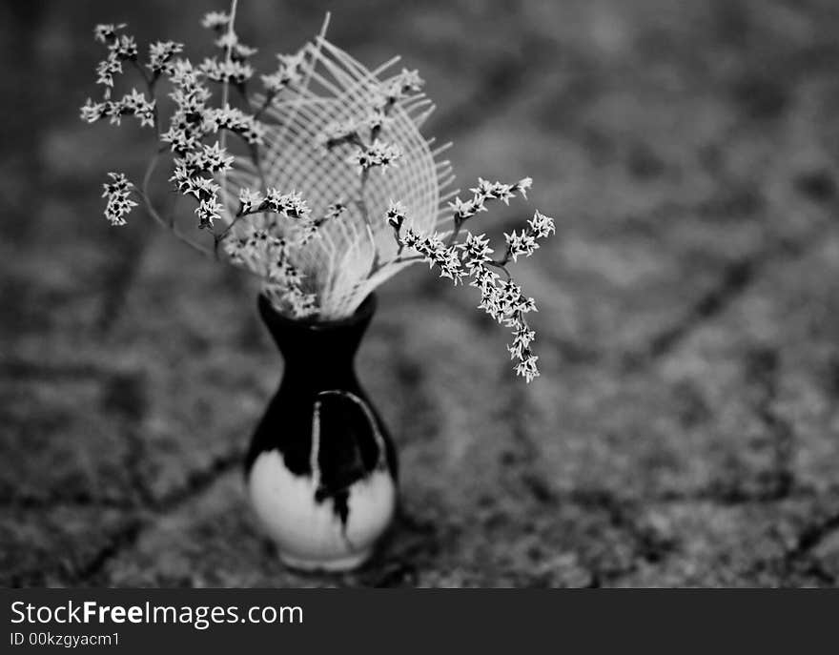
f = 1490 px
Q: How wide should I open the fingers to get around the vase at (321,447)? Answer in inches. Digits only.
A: 1.6
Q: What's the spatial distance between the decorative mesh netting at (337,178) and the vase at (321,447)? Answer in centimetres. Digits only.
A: 8.0
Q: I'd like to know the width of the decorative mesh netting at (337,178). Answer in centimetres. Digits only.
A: 6.5
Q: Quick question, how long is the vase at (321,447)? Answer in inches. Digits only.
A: 2.9
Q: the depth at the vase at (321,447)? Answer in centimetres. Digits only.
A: 43.3
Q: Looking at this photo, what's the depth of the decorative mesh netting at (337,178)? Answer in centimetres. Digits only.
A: 44.3
